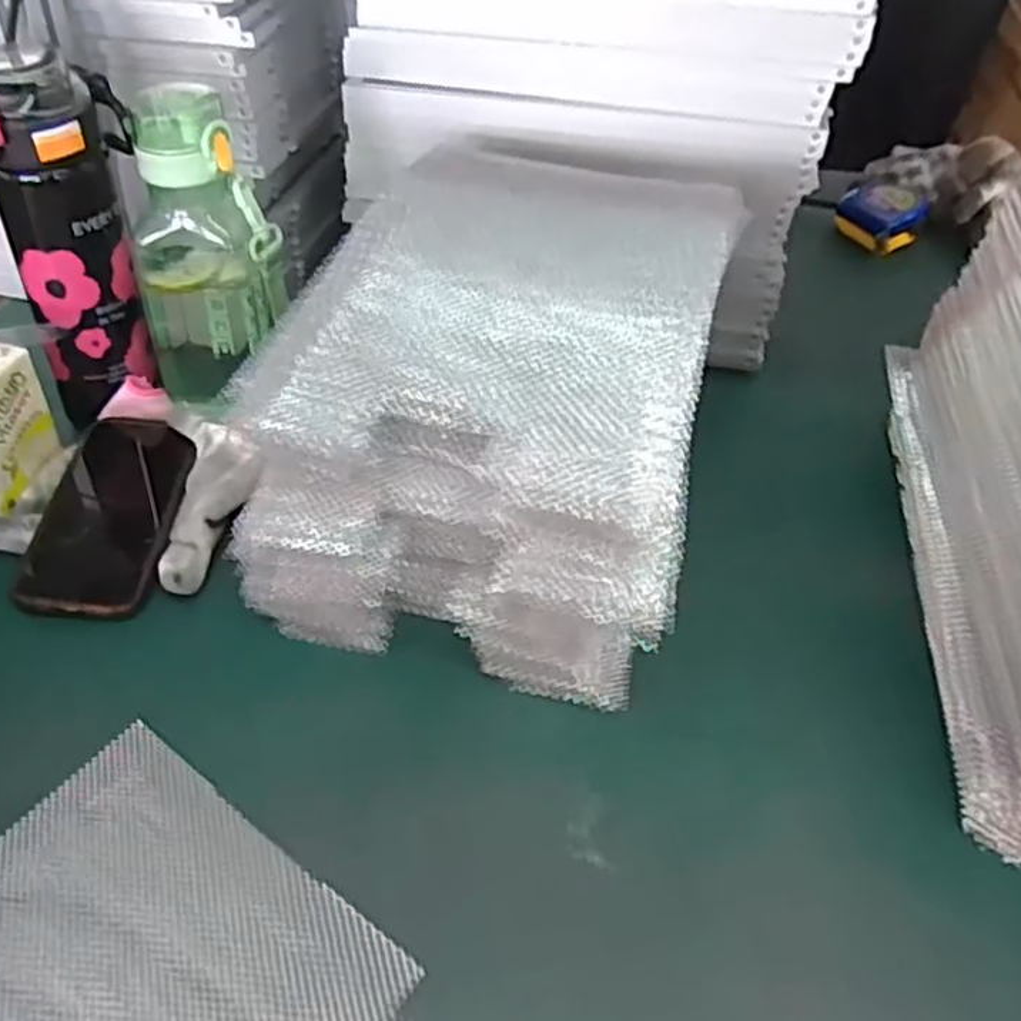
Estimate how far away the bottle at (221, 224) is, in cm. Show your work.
Edge pixels: (183, 81), (213, 399)
Physical size ≈ 21.5 cm
Size in the image = √((213 − 183)² + (399 − 81)²) = 319 px
Focal length ≈ 900 px
Distance = focal length × physical size / size in the image = 900 × 21.5 / 319 = 60.7 cm
